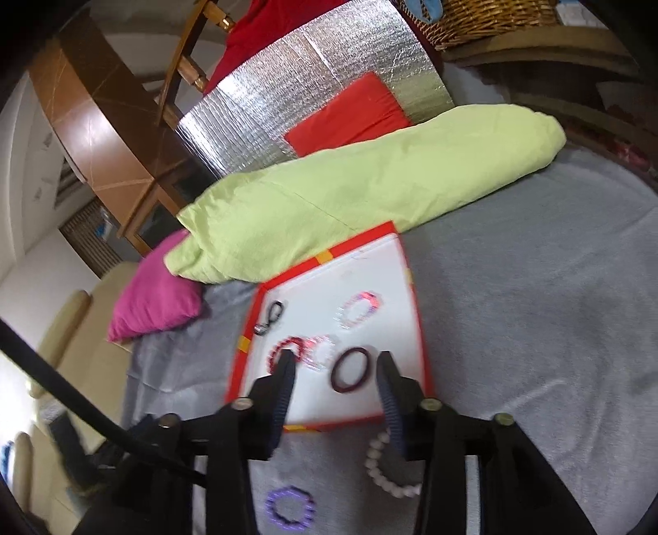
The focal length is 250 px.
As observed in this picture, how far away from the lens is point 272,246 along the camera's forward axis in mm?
442

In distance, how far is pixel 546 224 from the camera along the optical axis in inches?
8.70

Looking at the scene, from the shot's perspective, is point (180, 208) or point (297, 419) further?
point (180, 208)

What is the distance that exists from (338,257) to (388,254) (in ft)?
0.28

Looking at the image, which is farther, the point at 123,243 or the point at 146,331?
the point at 123,243

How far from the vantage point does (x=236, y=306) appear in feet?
1.81

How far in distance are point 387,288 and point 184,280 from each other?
20.73 inches

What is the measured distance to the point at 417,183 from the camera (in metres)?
0.33

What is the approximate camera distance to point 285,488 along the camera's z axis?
0.20 metres

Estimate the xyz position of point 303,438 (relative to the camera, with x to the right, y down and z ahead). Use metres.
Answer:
(-0.032, 0.155, 0.232)

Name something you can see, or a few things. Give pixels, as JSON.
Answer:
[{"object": "purple bead bracelet", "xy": [290, 507]}]

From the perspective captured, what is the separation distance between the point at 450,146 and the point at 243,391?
1.528 ft

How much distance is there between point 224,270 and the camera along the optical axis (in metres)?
0.47

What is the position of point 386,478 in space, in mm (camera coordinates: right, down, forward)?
(43, 152, 159)

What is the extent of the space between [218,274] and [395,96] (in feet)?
2.61

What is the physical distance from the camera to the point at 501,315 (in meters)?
0.20

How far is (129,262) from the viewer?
3.061ft

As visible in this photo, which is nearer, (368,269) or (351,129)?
(368,269)
